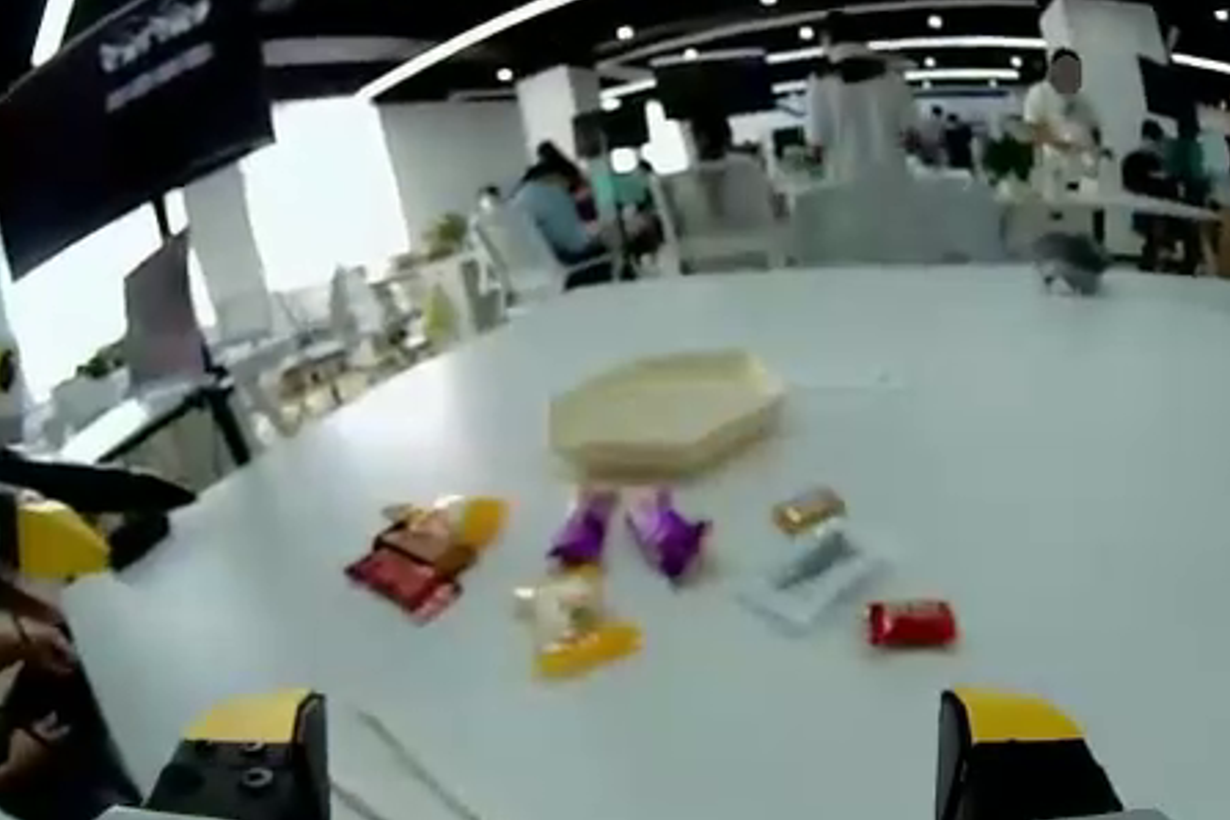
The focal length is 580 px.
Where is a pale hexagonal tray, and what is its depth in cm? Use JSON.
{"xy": [659, 419], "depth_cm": 50.9}
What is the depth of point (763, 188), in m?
2.07
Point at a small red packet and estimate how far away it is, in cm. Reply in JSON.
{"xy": [895, 626], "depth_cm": 23.0}
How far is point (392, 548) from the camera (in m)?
0.37
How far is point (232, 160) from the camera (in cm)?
63.4
